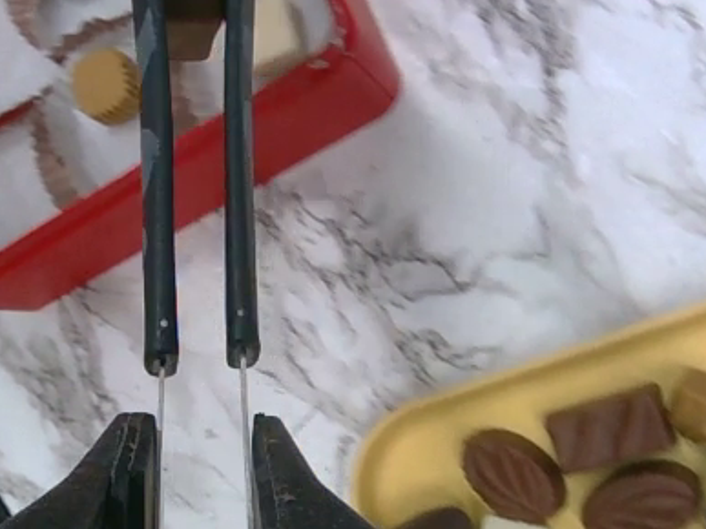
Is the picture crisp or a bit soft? A bit soft and blurry.
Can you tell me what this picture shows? A gripper with two dark, thin-tipped fingers is held over a marbled surface, with a red container of sweets at the upper left and a yellow tray of chocolates at the lower right.
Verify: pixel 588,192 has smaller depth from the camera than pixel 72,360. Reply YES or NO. YES.
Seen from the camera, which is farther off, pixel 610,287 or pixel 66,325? Pixel 66,325.
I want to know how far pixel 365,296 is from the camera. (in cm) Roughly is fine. 30 centimetres.
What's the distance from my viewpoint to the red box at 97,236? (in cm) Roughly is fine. 29 centimetres.
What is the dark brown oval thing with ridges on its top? It looks like a piece of chocolate.
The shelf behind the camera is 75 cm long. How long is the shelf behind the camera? 75 cm
